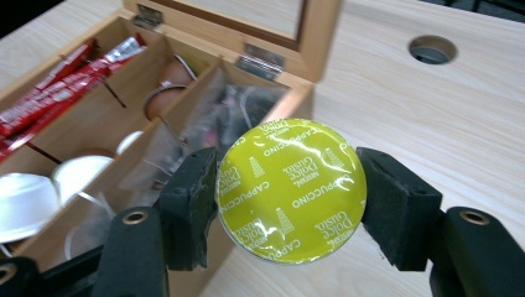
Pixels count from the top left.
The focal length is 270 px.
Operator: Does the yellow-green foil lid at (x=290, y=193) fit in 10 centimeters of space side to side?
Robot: Yep
